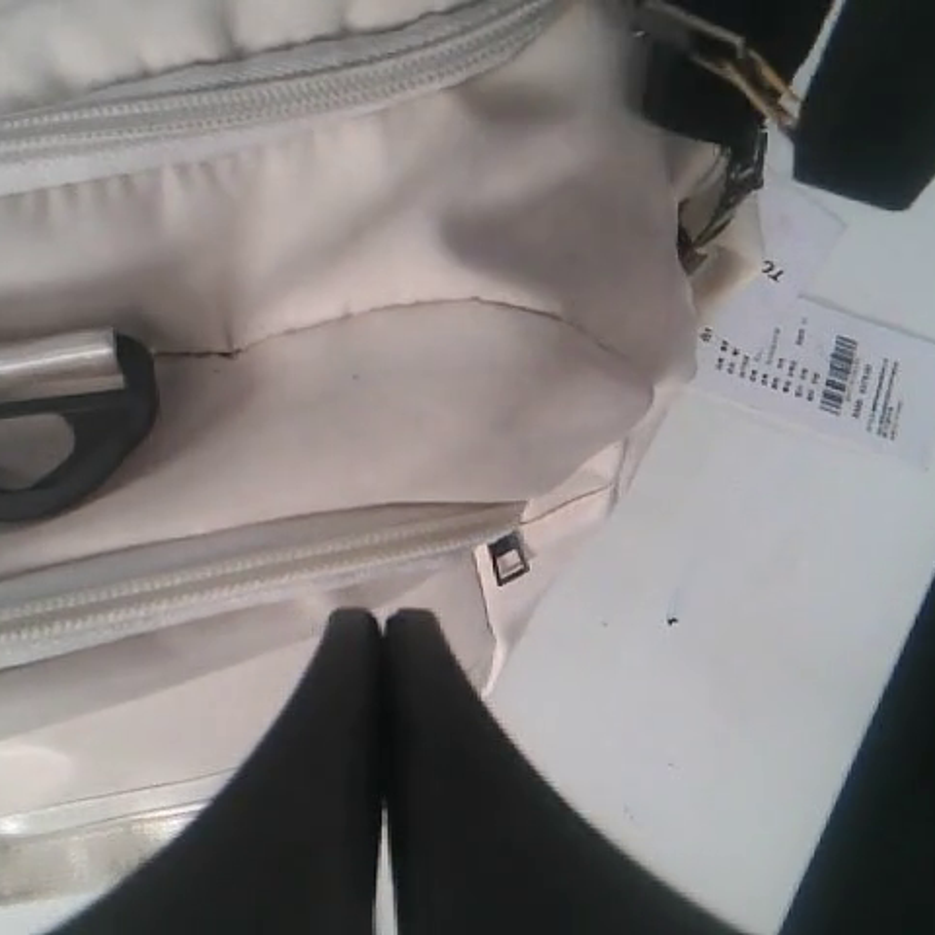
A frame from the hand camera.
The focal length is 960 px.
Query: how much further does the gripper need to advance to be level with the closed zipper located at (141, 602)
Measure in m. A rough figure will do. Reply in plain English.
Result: Along the gripper's pointing direction, the closed zipper located at (141, 602) lies ahead of the fingertips by 0.05 metres.
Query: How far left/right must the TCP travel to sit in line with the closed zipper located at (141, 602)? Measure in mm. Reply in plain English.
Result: The left/right gap between the gripper fingers and the closed zipper located at (141, 602) measures 43 millimetres to the left.
